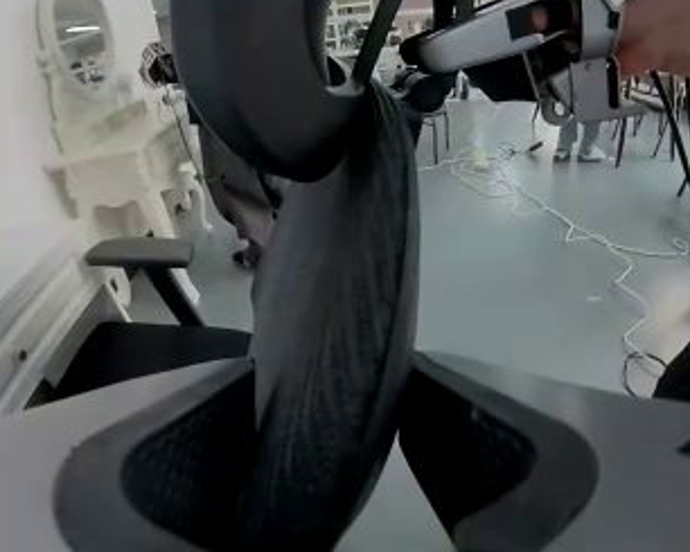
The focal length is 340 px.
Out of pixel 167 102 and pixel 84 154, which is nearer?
pixel 84 154

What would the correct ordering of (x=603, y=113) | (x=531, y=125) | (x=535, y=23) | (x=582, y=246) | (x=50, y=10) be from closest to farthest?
1. (x=535, y=23)
2. (x=603, y=113)
3. (x=50, y=10)
4. (x=582, y=246)
5. (x=531, y=125)

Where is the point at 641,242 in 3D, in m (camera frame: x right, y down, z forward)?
(1.534, -0.090, 1.465)

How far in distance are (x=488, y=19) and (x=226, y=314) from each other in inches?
58.15

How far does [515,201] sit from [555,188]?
1.167 ft

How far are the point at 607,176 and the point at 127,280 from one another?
300.8 centimetres

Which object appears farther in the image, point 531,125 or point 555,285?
point 531,125

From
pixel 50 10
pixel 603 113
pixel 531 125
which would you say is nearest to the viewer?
pixel 603 113

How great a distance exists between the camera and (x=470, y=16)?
176 millimetres

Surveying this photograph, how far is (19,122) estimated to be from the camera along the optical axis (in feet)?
2.773

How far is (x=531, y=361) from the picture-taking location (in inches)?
45.16

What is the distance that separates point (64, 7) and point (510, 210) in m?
2.534

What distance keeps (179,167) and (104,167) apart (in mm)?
359

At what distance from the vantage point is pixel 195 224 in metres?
2.046

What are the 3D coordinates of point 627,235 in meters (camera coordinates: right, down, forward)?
(1.496, -0.135, 1.520)

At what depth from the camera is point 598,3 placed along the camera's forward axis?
0.134 meters

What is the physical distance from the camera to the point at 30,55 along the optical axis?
81.9cm

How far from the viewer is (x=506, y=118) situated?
3057 mm

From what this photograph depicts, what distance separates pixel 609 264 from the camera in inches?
55.15

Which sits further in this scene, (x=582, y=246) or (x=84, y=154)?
(x=582, y=246)

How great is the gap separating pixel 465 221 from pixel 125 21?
2.252 meters

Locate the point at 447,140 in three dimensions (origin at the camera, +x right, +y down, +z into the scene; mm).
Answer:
(907, -1139, 2707)

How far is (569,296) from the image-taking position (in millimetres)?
1323
